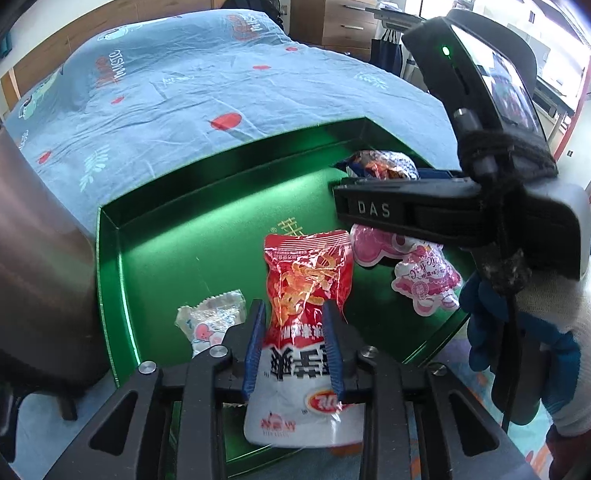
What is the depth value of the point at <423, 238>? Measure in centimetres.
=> 8.5 centimetres
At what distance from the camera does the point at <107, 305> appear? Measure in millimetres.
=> 117 millimetres
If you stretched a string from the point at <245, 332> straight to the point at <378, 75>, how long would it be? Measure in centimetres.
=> 58.8 centimetres
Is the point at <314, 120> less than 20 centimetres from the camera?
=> No
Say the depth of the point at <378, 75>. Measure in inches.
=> 17.1 inches
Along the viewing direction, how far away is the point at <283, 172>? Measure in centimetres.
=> 22.3 centimetres
